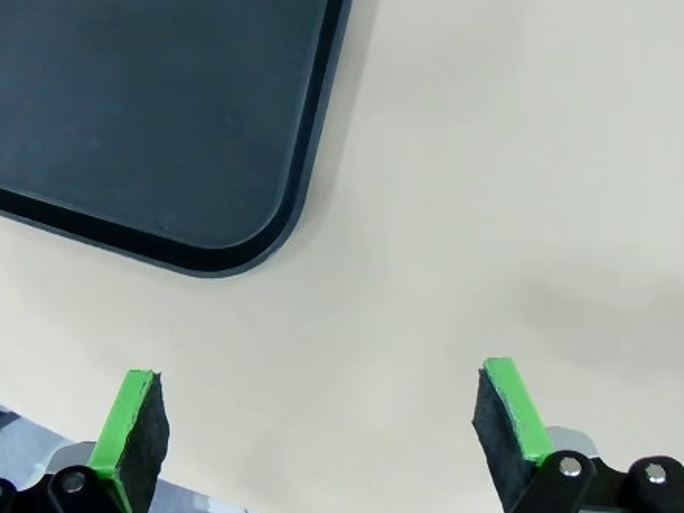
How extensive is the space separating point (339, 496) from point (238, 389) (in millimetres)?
103

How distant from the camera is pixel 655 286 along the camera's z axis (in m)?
0.298

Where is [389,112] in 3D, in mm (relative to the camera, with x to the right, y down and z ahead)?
(25, -76, 290)

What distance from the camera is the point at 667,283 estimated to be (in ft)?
0.973

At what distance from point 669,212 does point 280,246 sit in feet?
0.730

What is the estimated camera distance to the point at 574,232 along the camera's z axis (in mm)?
296

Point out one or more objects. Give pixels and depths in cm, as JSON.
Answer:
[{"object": "tray", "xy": [150, 41], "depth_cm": 29.0}]

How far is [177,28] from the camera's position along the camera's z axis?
0.287m

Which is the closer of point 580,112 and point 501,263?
point 580,112

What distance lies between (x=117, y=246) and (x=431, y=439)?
0.737ft

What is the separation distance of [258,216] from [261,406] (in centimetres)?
12.3

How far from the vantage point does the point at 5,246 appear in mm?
340

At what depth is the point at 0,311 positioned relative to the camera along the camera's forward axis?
35.5 centimetres

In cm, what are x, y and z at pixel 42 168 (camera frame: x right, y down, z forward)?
(-18.9, -5.4, 31.8)

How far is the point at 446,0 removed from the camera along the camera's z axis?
271 millimetres

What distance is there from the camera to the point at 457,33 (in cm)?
27.5

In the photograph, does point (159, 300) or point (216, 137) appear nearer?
point (216, 137)
